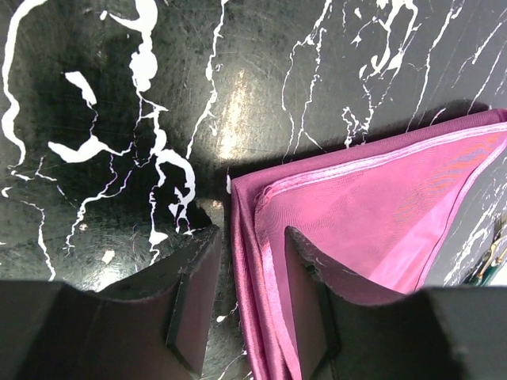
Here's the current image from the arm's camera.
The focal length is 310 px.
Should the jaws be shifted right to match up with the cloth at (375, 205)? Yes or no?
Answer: yes
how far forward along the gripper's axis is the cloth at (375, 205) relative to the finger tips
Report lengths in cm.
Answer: around 4.8 cm
